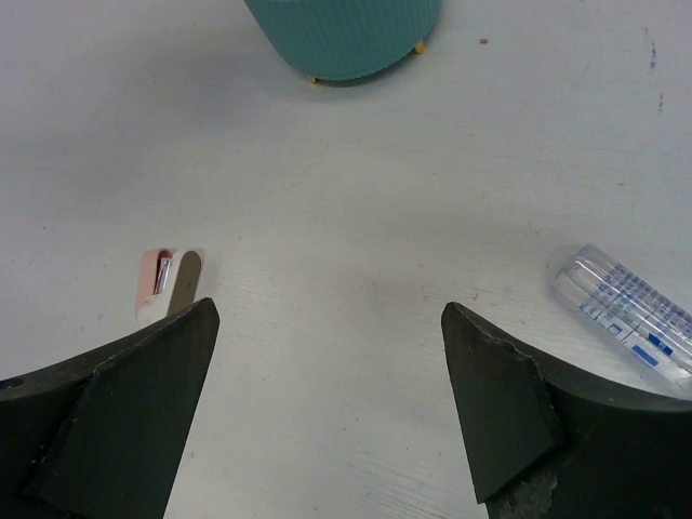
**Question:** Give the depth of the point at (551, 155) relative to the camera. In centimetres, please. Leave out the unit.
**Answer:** 27.8

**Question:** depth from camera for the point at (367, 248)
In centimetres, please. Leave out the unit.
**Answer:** 29.8

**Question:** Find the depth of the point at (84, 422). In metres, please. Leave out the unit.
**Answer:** 0.076

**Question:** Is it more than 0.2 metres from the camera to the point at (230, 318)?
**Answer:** yes

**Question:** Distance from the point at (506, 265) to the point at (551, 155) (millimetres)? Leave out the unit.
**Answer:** 82

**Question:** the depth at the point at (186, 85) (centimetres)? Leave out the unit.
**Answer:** 40.0

